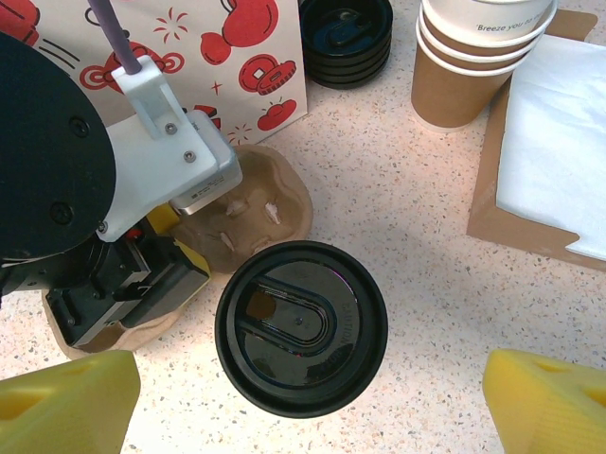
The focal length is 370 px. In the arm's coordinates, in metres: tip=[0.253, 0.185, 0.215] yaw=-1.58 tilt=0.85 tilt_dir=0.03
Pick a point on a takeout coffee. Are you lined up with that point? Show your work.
Takeout coffee: at (301, 326)
Spot straight below the gripper: (319, 374)
Offset right in the picture ≈ -0.008 m
Offset up in the picture ≈ 0.022 m
Picture right, in the arm's axes = (cos(yaw), sin(yaw)) = (cos(-1.58), sin(-1.58)) = (-0.009, -1.000)
Picture up, in the arm's axes = (-sin(yaw), cos(yaw)) = (1.000, -0.009)
Move = offset right × picture right + offset up × picture up = -0.008 × (-0.009, -1.000) + 0.022 × (1.000, -0.009) = (0.022, 0.008) m
Goal = tip + move = (0.253, 0.185) + (0.022, 0.008) = (0.275, 0.193) m
Distance to move = √(0.022² + 0.008²) = 0.023 m
Lined up (within 0.02 m)? 0.023 ≥ 0.02, so no
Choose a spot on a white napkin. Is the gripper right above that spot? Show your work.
White napkin: at (559, 142)
Spot straight below the gripper: (319, 374)
Offset right in the picture ≈ 0.201 m
Offset up in the picture ≈ 0.178 m
Picture right, in the arm's axes = (cos(yaw), sin(yaw)) = (cos(-1.58), sin(-1.58)) = (-0.009, -1.000)
Picture up, in the arm's axes = (-sin(yaw), cos(yaw)) = (1.000, -0.009)
Move = offset right × picture right + offset up × picture up = 0.201 × (-0.009, -1.000) + 0.178 × (1.000, -0.009) = (0.176, -0.203) m
Goal = tip + move = (0.253, 0.185) + (0.176, -0.203) = (0.429, -0.018) m
Distance to move = √(0.176² + (-0.203)²) = 0.269 m
Lined up (within 0.02 m)? 0.269 ≥ 0.02, so no
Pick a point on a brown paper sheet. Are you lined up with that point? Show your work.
Brown paper sheet: at (493, 218)
Spot straight below the gripper: (319, 374)
Offset right in the picture ≈ 0.129 m
Offset up in the picture ≈ 0.107 m
Picture right, in the arm's axes = (cos(yaw), sin(yaw)) = (cos(-1.58), sin(-1.58)) = (-0.009, -1.000)
Picture up, in the arm's axes = (-sin(yaw), cos(yaw)) = (1.000, -0.009)
Move = offset right × picture right + offset up × picture up = 0.129 × (-0.009, -1.000) + 0.107 × (1.000, -0.009) = (0.106, -0.130) m
Goal = tip + move = (0.253, 0.185) + (0.106, -0.130) = (0.359, 0.055) m
Distance to move = √(0.106² + (-0.130)²) = 0.168 m
Lined up (within 0.02 m)? 0.168 ≥ 0.02, so no
